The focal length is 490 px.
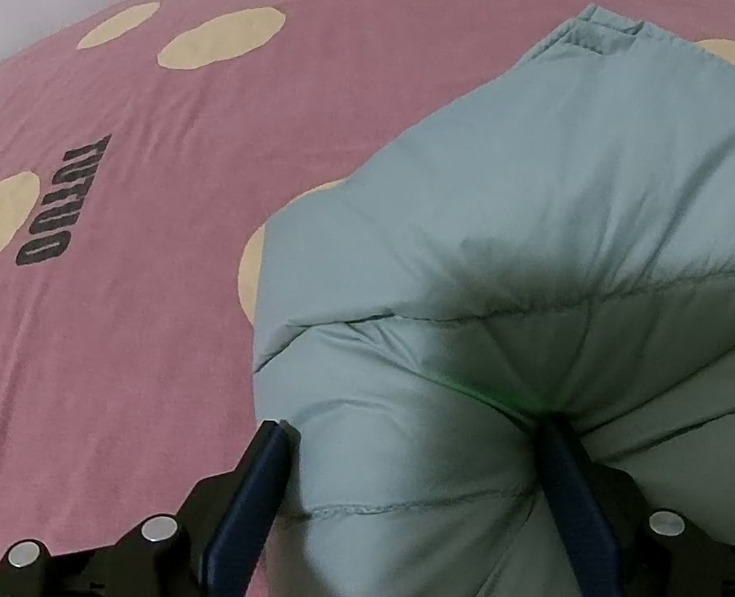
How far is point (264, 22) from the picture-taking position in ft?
1.108

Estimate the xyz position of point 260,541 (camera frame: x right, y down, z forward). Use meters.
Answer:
(-0.021, 0.046, 0.085)

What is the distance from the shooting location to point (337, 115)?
23.6 centimetres

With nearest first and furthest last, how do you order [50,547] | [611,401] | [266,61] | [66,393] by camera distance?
[611,401] → [50,547] → [66,393] → [266,61]

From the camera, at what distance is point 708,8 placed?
295 millimetres

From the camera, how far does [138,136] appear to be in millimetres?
264

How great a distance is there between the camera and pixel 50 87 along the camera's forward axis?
37.6cm

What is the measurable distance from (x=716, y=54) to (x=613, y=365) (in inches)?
11.65

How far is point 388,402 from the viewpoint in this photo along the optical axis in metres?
0.102

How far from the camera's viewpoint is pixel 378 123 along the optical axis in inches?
8.90

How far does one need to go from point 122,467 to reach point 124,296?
75 mm

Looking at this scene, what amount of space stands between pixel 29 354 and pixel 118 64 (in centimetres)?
29.3

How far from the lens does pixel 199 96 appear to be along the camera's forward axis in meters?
0.277

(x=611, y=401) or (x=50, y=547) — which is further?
(x=50, y=547)

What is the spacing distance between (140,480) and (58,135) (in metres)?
0.282

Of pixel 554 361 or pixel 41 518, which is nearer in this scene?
pixel 554 361

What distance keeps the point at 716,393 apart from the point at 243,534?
4.00 inches

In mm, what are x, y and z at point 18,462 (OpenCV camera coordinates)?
(-139, 62, 150)

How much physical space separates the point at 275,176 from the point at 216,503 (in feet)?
0.536

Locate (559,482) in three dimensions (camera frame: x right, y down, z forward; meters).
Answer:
(0.038, 0.037, 0.088)

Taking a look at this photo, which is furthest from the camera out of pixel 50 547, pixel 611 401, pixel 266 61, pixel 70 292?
pixel 266 61

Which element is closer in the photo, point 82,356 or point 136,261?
point 82,356

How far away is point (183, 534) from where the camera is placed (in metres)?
0.071
